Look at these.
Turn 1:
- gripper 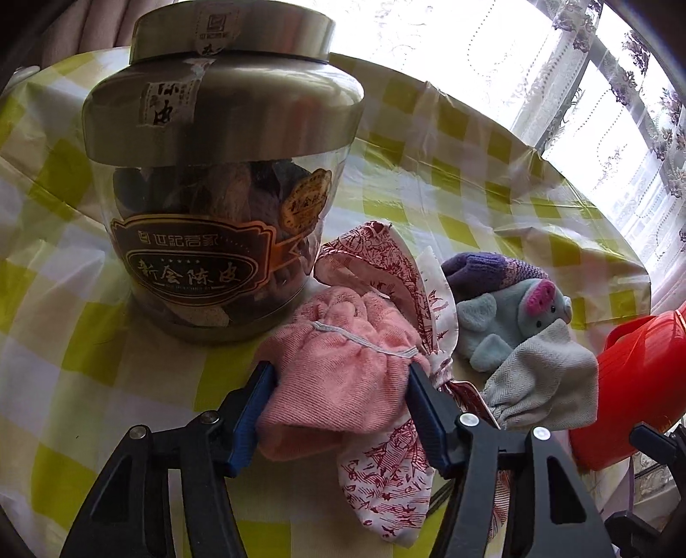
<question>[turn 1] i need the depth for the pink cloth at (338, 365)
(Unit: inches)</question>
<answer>3.6</answer>
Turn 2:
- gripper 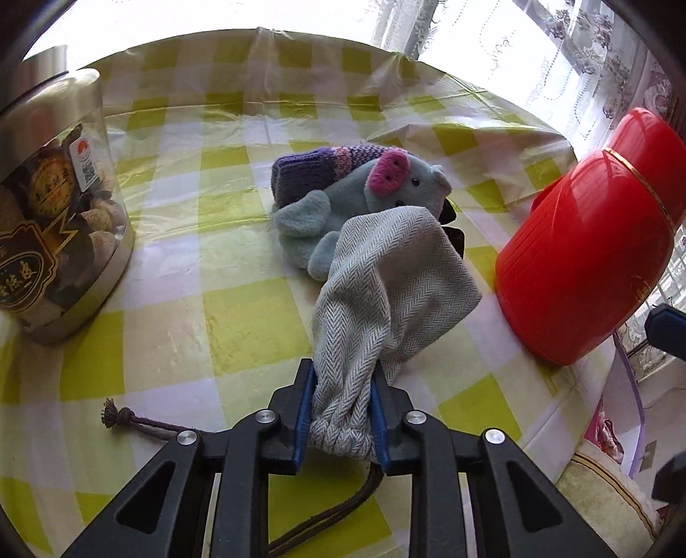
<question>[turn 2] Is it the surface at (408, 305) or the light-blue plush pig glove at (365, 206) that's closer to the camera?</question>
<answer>surface at (408, 305)</answer>
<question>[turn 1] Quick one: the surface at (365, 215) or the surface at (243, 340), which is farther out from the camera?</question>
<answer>surface at (365, 215)</answer>
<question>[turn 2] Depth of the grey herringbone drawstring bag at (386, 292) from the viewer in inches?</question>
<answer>4.7</answer>
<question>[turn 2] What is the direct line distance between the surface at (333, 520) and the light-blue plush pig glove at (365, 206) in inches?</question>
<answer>7.3</answer>
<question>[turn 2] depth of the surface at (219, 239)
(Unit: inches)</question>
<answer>7.0</answer>
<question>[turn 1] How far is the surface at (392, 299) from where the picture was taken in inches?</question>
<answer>6.3</answer>
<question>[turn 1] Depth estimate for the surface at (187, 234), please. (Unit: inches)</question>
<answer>3.2</answer>
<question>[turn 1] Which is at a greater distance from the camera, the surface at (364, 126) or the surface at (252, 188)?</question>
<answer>surface at (364, 126)</answer>
